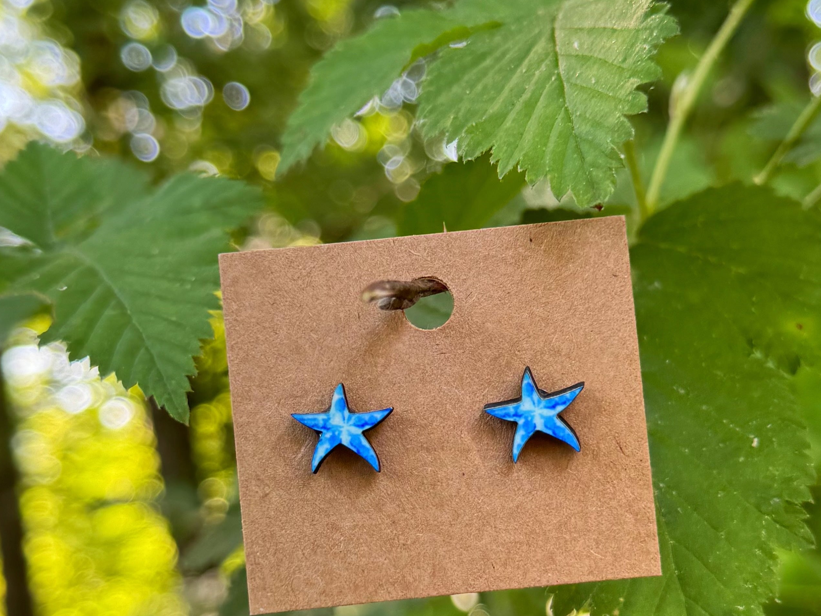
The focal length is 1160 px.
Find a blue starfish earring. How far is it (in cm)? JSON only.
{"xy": [537, 413], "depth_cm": 14.5}
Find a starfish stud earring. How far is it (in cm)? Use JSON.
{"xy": [342, 429], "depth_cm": 14.3}
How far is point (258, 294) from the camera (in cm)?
14.8
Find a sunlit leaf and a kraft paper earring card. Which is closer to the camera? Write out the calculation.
Sunlit leaf: at (124, 267), depth ≈ 16.8 cm
Kraft paper earring card: at (438, 417), depth ≈ 14.8 cm
Compare the depths: 14.8 < 16.8
Closer: kraft paper earring card
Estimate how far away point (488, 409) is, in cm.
14.7
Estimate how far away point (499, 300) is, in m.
0.149
